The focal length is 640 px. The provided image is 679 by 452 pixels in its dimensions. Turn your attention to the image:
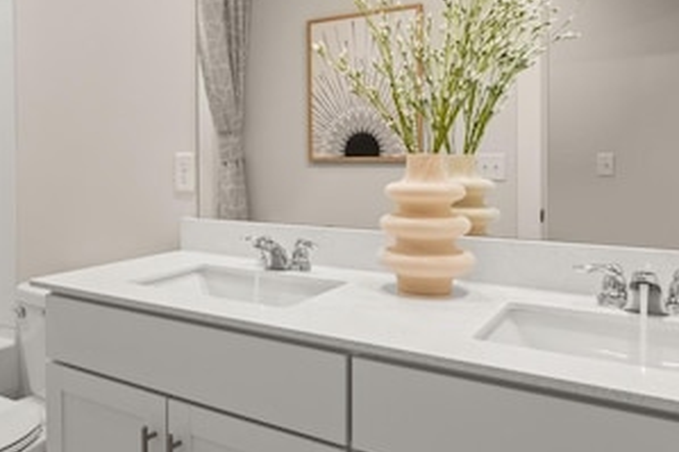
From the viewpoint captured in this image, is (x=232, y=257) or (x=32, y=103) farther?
(x=32, y=103)

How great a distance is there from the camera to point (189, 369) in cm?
119

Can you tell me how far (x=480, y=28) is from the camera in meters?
1.42

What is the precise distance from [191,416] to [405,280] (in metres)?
0.51

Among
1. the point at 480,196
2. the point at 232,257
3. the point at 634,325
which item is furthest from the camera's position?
the point at 232,257

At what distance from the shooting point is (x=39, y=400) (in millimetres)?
1884

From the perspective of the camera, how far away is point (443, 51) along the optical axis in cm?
144

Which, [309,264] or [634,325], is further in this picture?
[309,264]

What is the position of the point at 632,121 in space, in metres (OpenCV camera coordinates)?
(0.57, -0.22, 1.41)

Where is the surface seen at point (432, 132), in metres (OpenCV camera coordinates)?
(0.19, -0.21, 1.48)

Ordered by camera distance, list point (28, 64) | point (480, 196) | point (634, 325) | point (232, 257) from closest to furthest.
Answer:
point (634, 325)
point (480, 196)
point (232, 257)
point (28, 64)

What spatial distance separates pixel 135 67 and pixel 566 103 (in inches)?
49.7

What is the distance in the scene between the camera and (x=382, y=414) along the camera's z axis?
3.42 ft

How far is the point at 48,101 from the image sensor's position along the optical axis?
2.14 meters

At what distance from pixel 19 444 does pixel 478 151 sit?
1.35 metres

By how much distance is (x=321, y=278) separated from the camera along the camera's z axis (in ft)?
5.09

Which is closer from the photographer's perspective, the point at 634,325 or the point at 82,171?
the point at 634,325

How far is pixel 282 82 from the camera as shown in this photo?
1720 millimetres

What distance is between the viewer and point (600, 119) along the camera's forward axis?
1435 mm

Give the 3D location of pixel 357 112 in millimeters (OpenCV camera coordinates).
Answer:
(36, -292, 1641)

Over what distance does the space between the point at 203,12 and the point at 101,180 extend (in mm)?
686

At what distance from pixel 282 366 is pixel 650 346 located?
0.64m

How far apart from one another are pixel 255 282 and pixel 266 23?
71 centimetres
